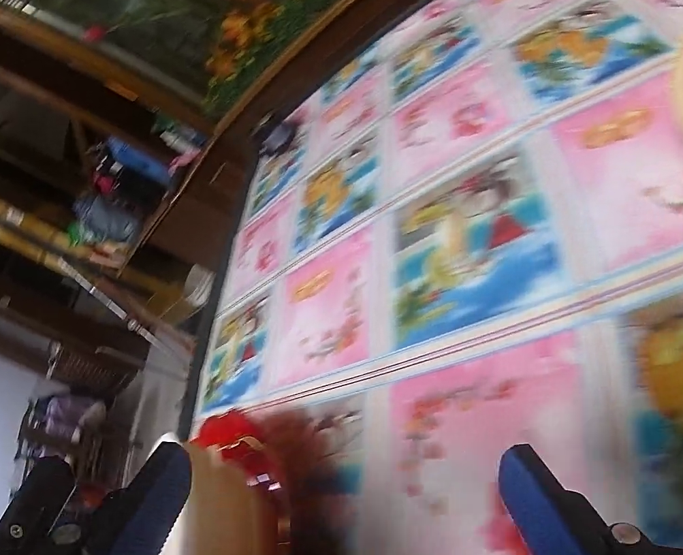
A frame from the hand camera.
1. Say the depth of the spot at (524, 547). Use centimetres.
14.7 cm
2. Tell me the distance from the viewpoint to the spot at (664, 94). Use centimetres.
19.2 cm
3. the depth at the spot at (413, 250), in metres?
0.309 m
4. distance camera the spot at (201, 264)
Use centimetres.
193.3 cm
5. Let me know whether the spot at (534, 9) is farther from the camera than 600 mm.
no
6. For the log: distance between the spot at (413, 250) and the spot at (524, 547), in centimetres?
21.6 cm
